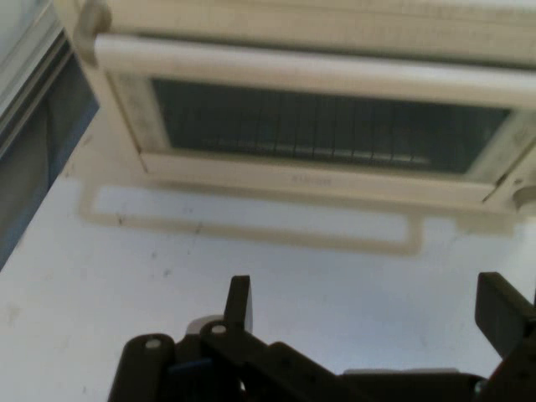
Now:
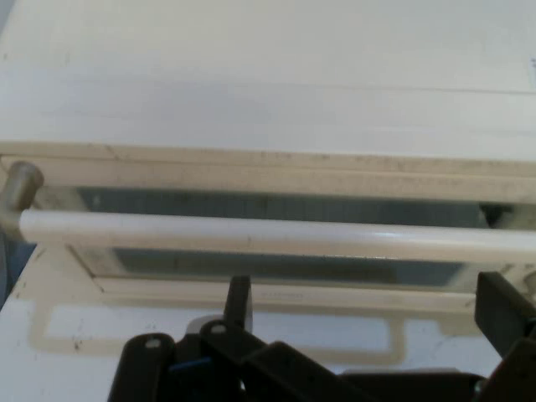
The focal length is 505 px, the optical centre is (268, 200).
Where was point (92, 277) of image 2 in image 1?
[139, 152]
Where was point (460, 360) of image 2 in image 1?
[474, 253]
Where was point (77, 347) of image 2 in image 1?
[121, 222]
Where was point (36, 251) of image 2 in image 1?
[83, 138]
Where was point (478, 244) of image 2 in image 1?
[504, 84]
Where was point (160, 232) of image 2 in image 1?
[217, 60]
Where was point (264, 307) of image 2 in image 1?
[293, 197]
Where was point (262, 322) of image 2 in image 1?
[290, 211]
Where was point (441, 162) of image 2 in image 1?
[476, 11]
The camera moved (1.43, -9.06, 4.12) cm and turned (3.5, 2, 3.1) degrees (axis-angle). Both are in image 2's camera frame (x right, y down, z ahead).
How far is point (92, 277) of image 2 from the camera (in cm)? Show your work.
Match in image 1: (139, 152)
Lens distortion: small
Corrected for the turn = (139, 152) rotated by (-3.5, -2, -3.1) degrees = (119, 190)
Parallax in y = 190 - 277 = -87 px
Pixels from centre = 190 - 200 = -10 px
Depth = (focal length × move down - pixels from centre × move ahead) / parallax = (505 × (-9.06) - (-10) × 4.12) / (-87) = (-4575.3 - (-41.2)) / (-87) = -4534.1 / (-87) = 52.1 cm
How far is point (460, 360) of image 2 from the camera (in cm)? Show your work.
Match in image 1: (474, 253)
Lens distortion: small
Corrected for the turn = (474, 253) rotated by (-3.5, -2, -3.1) degrees = (459, 273)
Parallax in y = 273 - 360 = -87 px
Pixels from centre = 273 - 200 = 73 px
Depth = (focal length × move down - pixels from centre × move ahead) / parallax = (505 × (-9.06) - 73 × 4.12) / (-87) = (-4575.3 - 300.76) / (-87) = -4876.06 / (-87) = 56.0 cm
